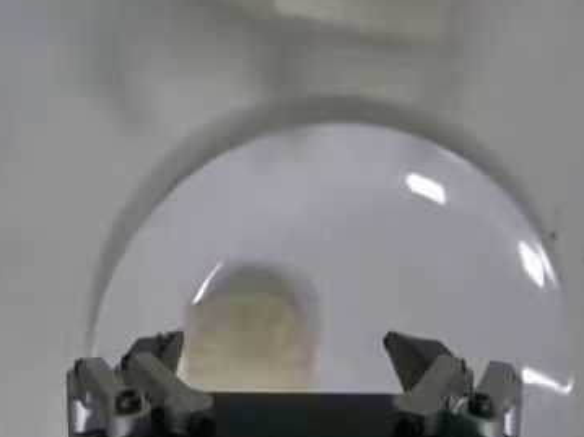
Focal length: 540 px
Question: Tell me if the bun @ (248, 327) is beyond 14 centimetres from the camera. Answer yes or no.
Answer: yes

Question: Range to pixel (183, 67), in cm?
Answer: 34 centimetres

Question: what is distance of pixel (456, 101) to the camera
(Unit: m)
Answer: 0.38 metres

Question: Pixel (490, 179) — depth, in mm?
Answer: 377 millimetres

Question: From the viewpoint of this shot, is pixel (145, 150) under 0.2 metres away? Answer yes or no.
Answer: no

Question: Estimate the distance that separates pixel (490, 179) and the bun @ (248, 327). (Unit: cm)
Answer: 19 centimetres

